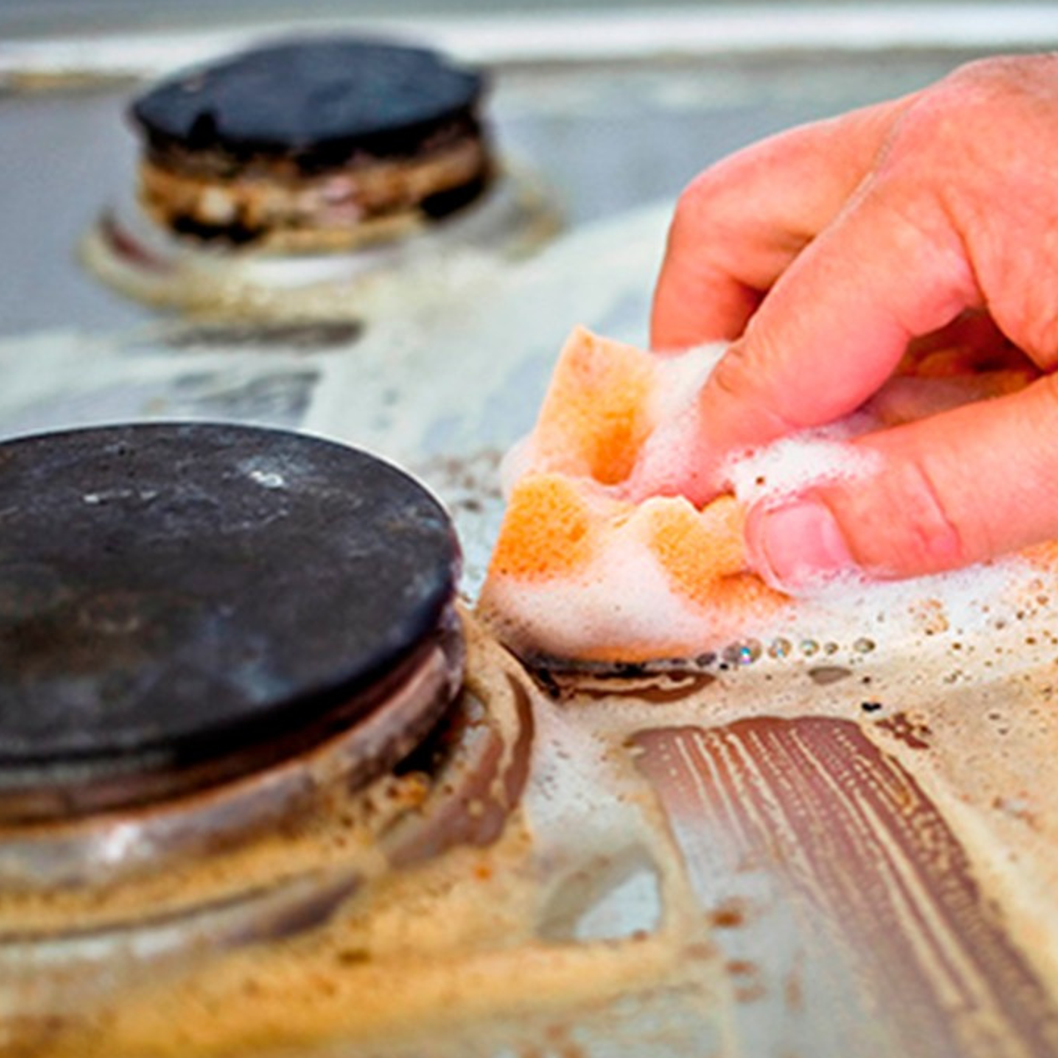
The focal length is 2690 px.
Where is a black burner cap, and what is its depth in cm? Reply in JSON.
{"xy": [313, 103], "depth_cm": 60.2}
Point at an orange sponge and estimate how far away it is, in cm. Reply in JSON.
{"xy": [672, 543], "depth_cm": 42.3}
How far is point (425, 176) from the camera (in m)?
0.607
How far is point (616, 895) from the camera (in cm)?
38.3
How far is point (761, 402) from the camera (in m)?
0.421
